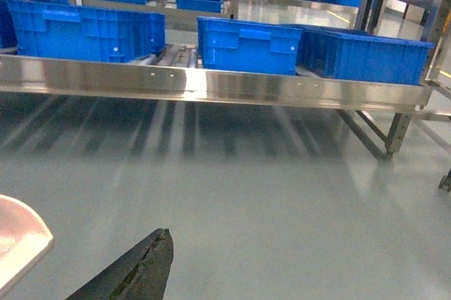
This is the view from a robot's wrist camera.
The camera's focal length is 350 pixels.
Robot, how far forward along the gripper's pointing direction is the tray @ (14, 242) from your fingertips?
Measured along the approach axis, the fingertips are short of the tray @ (14, 242) by 3.9 inches.
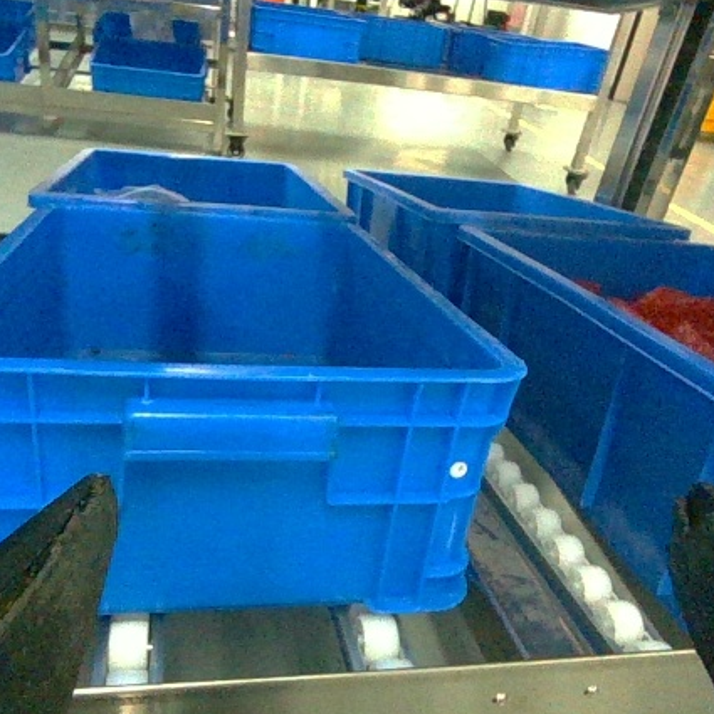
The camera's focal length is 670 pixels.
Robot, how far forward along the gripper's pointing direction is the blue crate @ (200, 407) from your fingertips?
Measured along the approach axis, the fingertips are short of the blue crate @ (200, 407) by 7.6 inches.
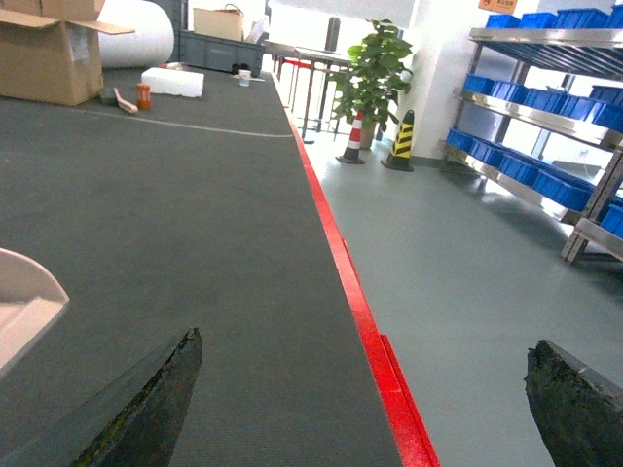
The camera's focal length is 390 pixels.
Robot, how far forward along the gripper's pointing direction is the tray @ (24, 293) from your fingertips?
Measured along the approach axis, the fingertips are short of the tray @ (24, 293) by 4.6 inches.
